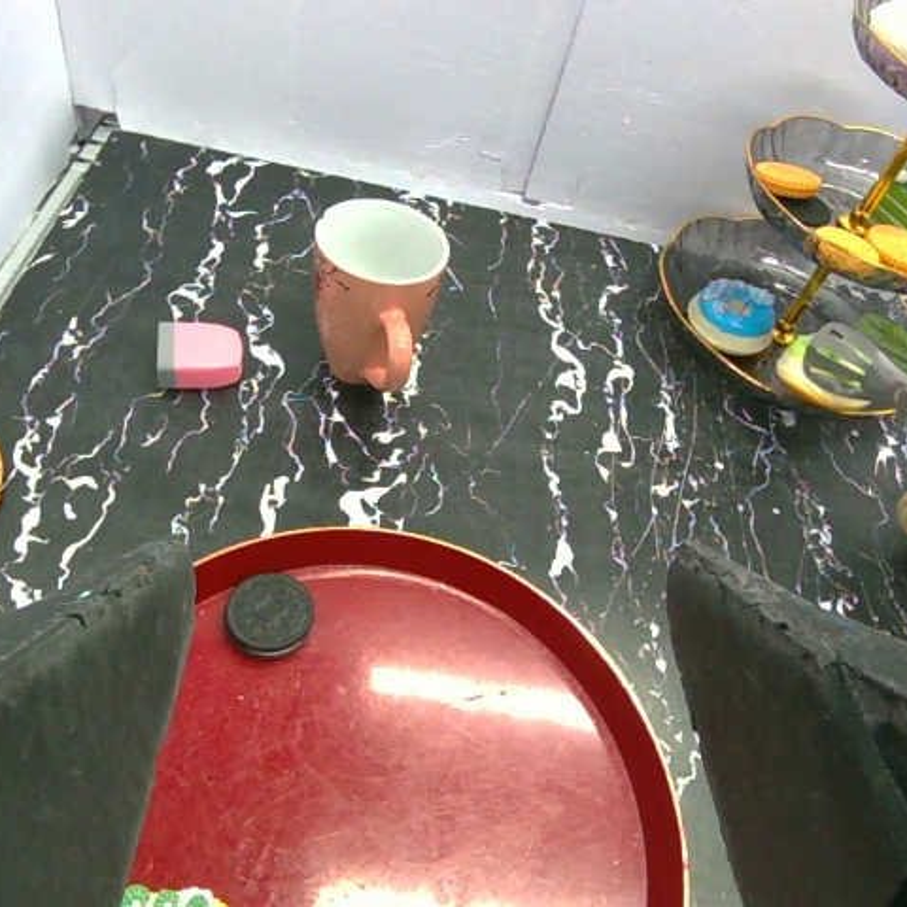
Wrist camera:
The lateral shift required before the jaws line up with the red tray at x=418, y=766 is 0.8 cm to the left.
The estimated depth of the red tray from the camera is 40.1 cm.
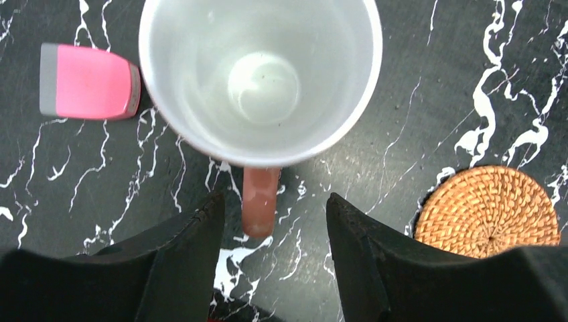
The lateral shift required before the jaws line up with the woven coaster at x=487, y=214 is 15.4 cm to the right.
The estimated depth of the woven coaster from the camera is 20.7 cm.
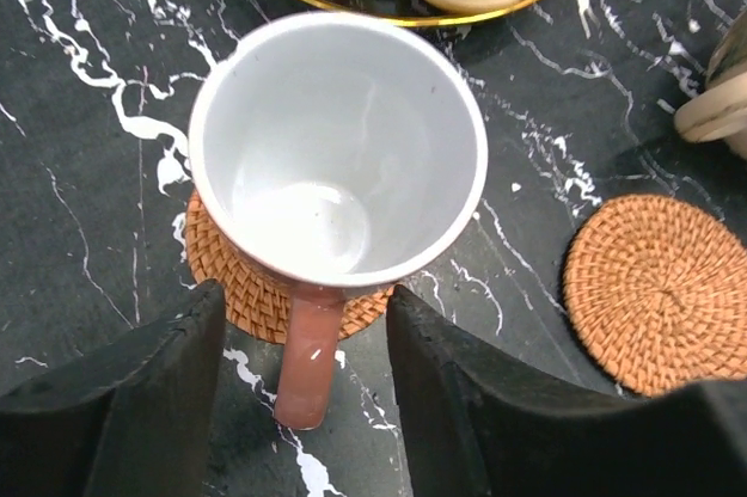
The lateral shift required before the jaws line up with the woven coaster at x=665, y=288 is 17.0 cm to the right.
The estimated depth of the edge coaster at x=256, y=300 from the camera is 23.3 cm.
